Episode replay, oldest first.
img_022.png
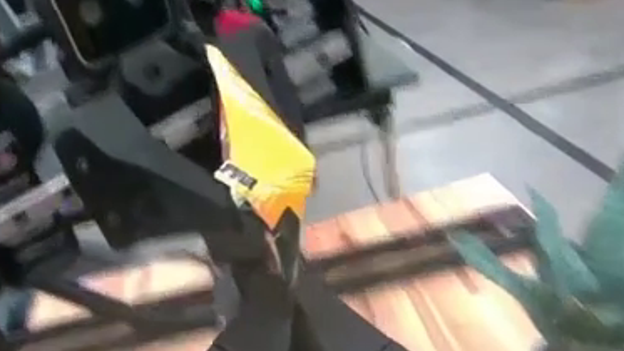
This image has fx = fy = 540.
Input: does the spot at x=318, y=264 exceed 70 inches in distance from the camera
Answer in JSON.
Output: {"answer": false}
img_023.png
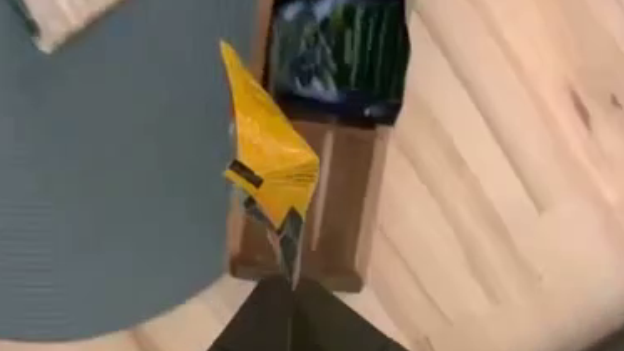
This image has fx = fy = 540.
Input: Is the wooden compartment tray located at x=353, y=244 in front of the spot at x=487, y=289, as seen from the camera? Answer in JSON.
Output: {"answer": true}
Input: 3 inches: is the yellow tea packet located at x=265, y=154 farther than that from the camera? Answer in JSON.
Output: {"answer": true}
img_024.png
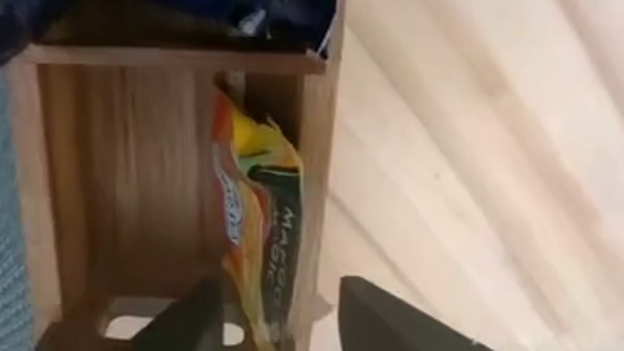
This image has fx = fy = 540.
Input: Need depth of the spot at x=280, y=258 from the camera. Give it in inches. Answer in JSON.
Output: {"answer_in": 5.1}
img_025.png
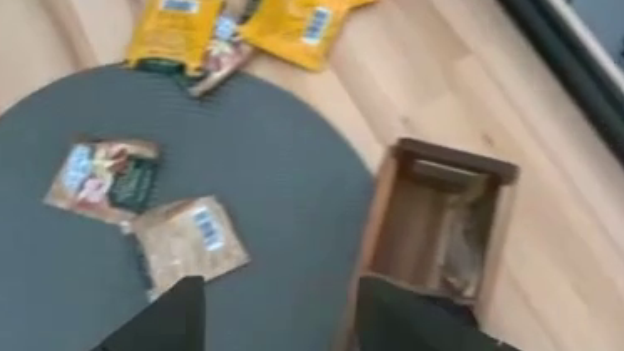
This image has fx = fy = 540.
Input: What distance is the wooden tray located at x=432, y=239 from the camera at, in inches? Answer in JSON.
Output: {"answer_in": 14.5}
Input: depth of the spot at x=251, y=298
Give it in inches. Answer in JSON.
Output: {"answer_in": 14.4}
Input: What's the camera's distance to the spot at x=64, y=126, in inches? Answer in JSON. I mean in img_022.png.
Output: {"answer_in": 7.2}
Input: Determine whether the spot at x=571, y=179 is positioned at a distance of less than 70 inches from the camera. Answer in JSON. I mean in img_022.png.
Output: {"answer": false}
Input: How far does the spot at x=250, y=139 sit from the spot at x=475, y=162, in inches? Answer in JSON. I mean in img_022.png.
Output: {"answer_in": 100.5}
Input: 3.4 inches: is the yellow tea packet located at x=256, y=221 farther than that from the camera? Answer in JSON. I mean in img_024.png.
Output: {"answer": true}
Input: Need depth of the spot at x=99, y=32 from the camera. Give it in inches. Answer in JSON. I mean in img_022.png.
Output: {"answer_in": 8.4}
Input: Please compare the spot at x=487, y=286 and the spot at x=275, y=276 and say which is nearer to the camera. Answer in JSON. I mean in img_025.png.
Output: {"answer": "spot at x=487, y=286"}
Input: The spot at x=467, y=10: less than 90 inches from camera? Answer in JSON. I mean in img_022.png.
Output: {"answer": false}
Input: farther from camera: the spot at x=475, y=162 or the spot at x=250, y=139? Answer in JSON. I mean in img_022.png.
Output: {"answer": "spot at x=475, y=162"}
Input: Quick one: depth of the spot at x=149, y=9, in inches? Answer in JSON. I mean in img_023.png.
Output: {"answer_in": 12.5}
